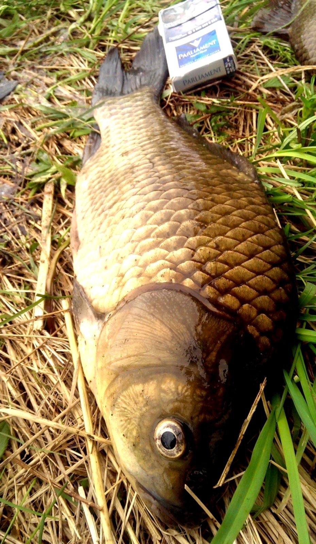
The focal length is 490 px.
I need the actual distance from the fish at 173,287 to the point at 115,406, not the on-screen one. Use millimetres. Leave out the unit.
78
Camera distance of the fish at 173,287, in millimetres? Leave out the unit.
287
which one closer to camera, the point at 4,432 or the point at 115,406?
point at 115,406
